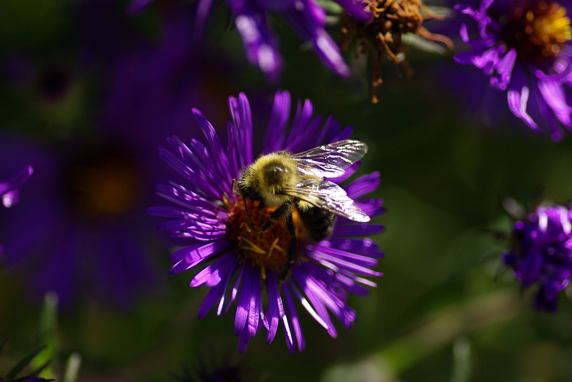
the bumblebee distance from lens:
121mm.
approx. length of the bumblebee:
18mm.
